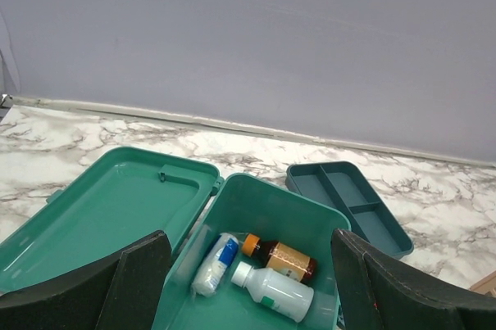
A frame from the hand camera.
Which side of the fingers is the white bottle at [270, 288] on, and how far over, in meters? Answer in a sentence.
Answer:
Compared with the fingertips, the white bottle at [270, 288] sits off to the side by 0.015 meters to the right.
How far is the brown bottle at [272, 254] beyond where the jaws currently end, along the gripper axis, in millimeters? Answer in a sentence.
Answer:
Looking down the gripper's axis, the fingertips are behind the brown bottle at [272, 254] by 129 millimeters.
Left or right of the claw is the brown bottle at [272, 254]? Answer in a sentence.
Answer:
Aligning the TCP with the brown bottle at [272, 254] requires a shift to the right.
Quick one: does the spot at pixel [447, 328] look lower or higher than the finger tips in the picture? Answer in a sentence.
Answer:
In the picture, the spot at pixel [447, 328] appears lower than the finger tips.
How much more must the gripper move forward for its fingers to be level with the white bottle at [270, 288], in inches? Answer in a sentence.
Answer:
The along-axis distance from the fingertips to the white bottle at [270, 288] works out to 3.2 inches.
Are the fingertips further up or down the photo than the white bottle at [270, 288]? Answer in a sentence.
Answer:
The fingertips are further up in the photo.
